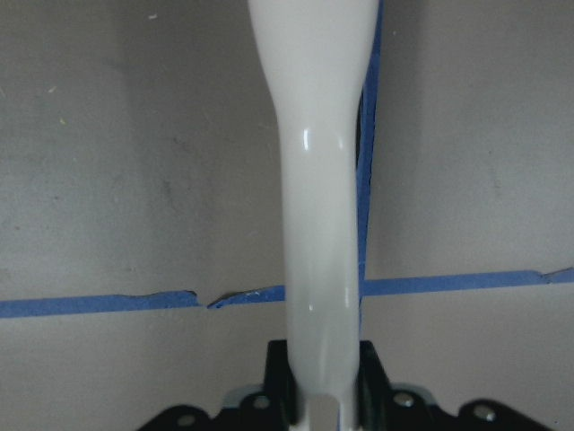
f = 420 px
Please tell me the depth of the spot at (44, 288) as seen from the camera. 20.5 centimetres
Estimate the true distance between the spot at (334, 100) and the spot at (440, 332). 17.0 centimetres
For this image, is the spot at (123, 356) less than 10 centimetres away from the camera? nope
